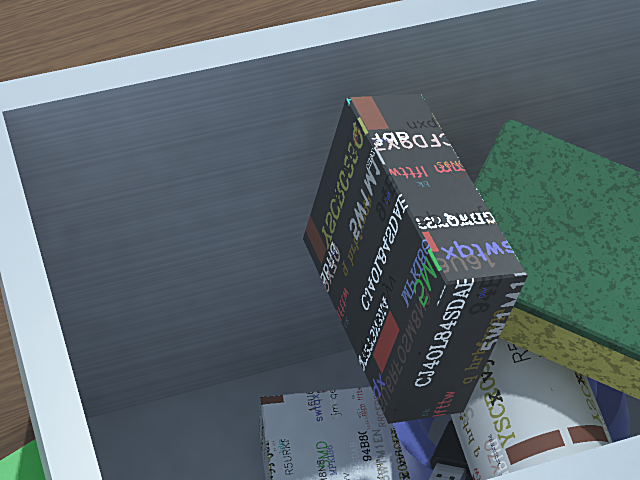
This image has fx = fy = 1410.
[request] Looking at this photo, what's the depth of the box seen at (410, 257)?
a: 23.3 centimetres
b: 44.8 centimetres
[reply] b
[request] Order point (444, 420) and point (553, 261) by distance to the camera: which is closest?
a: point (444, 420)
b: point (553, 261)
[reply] b
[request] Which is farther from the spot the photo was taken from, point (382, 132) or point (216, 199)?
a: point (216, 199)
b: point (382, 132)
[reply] a
